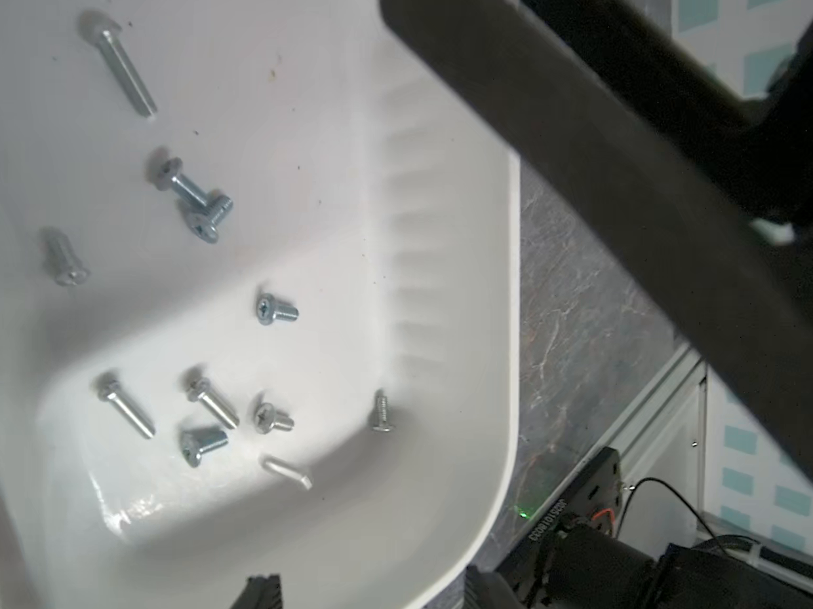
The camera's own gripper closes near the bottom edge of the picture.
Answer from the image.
The gripper's remaining advance to be level with the slim screw at 271,310 is 4 in.
Viewed through the wrist-mounted camera, the slim screw at 271,310 is displaced vertically from the gripper's boresight by 1 in up.
